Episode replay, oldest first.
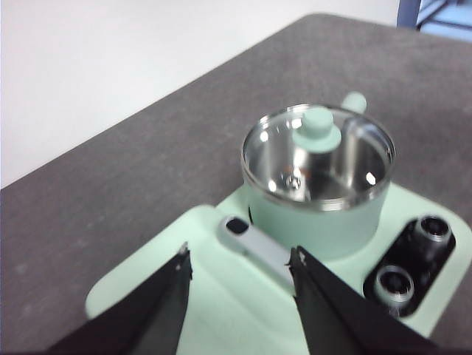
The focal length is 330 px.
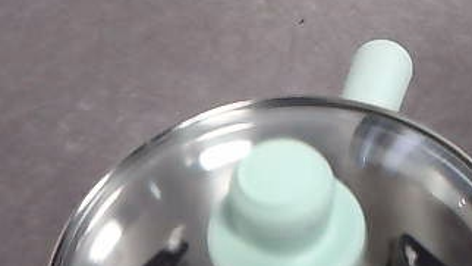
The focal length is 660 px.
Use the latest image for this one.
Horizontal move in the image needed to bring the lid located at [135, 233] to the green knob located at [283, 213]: right.
